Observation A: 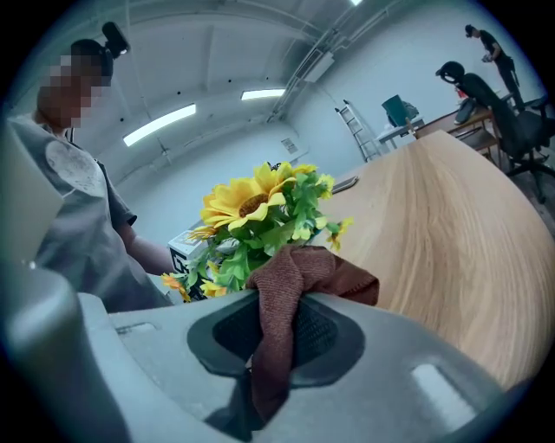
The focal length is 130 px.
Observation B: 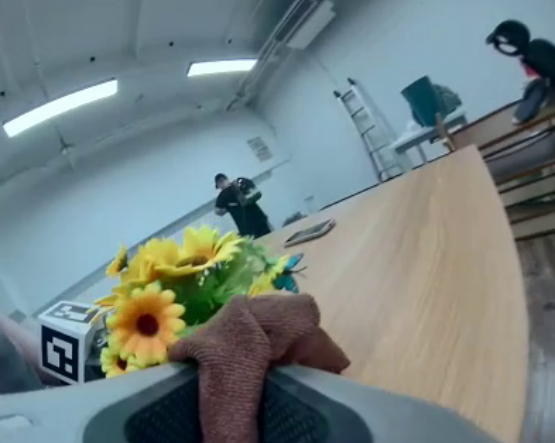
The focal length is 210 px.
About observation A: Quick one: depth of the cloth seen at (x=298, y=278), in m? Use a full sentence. The camera depth at the cloth seen at (x=298, y=278) is 0.09 m.
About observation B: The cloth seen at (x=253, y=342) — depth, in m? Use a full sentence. The cloth seen at (x=253, y=342) appears at a camera distance of 0.08 m.
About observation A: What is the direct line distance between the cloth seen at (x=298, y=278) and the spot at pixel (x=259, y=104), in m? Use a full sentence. Taking depth into account, the cloth seen at (x=298, y=278) and the spot at pixel (x=259, y=104) are 4.20 m apart.
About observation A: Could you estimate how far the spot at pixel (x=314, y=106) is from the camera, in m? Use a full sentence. The spot at pixel (x=314, y=106) sits 2.95 m from the camera.
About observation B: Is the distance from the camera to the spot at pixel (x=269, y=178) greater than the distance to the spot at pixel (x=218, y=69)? yes
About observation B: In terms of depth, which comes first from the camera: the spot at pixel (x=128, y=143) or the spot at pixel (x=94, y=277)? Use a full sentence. Between the spot at pixel (x=128, y=143) and the spot at pixel (x=94, y=277), the one closer to the camera is the spot at pixel (x=94, y=277).
